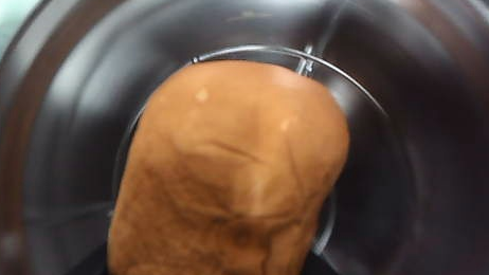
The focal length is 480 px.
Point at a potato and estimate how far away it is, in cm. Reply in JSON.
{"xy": [224, 219], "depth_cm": 8.8}
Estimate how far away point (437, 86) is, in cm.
11.9
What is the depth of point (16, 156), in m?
0.134
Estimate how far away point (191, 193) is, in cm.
9.1
